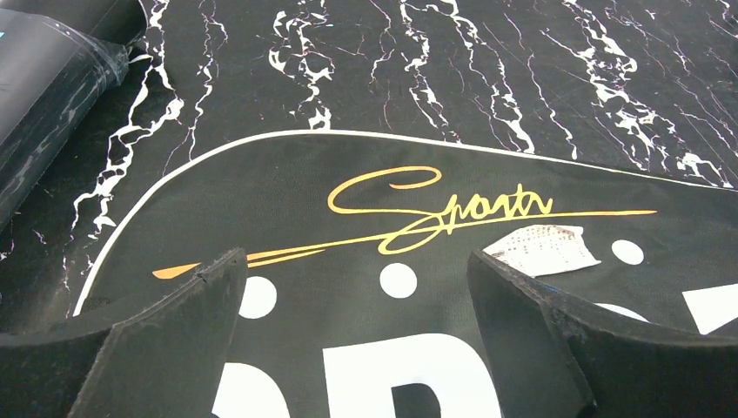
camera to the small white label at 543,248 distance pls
20.4 cm
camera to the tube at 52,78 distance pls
22.0 cm
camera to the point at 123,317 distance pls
8.0 cm
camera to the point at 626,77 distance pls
33.0 cm
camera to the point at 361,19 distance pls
34.1 cm
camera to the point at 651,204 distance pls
22.7 cm
